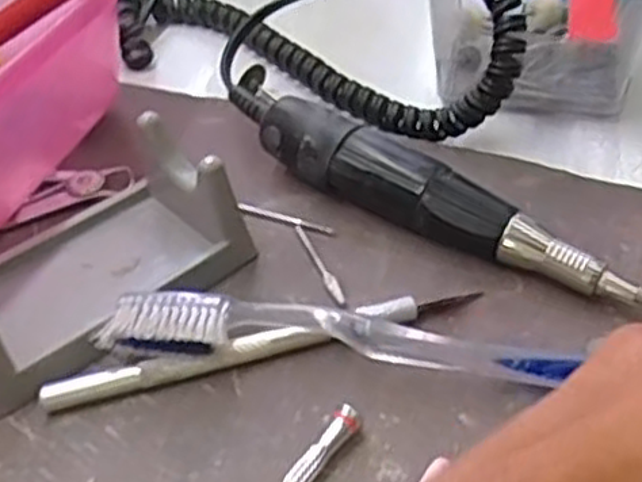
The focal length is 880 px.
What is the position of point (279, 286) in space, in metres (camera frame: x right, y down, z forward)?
(-0.013, 0.016, 0.310)

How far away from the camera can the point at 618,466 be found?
0.149 meters

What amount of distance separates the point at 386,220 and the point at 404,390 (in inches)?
3.00

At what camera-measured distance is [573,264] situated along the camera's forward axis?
29.2 cm

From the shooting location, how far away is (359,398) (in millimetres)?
272

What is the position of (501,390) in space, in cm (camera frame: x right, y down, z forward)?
(5.6, 4.7, 27.1)

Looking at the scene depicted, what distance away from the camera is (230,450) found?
264 mm

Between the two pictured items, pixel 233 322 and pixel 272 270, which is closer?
pixel 233 322

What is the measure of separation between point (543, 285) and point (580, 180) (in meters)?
0.063

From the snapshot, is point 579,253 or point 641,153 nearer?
point 579,253

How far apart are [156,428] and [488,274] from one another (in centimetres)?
12.1

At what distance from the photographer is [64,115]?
358 mm

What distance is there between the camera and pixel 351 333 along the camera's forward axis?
0.907ft

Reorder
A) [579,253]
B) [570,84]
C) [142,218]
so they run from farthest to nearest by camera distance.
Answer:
[570,84] → [142,218] → [579,253]

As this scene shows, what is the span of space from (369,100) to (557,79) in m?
0.087

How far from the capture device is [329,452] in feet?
0.832

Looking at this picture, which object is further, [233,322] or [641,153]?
[641,153]

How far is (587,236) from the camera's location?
1.044 ft

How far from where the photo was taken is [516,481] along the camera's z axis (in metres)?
0.150

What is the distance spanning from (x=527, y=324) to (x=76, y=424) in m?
0.143

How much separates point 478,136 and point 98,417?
0.184 m

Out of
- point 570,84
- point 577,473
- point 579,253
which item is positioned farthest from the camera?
point 570,84

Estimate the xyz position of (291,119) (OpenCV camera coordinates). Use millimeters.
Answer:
(-10, -46, 338)
